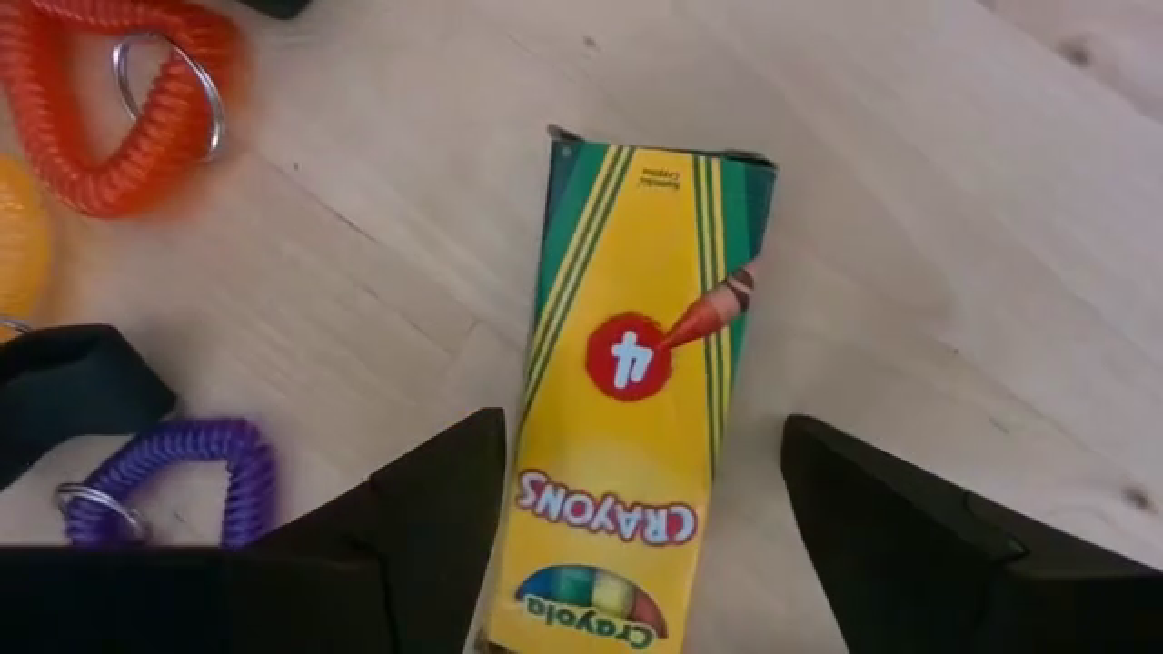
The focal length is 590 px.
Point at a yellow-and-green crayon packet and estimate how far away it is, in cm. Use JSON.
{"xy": [656, 211], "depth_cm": 10.3}
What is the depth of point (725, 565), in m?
0.129
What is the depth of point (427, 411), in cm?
14.0
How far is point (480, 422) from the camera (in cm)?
9.8
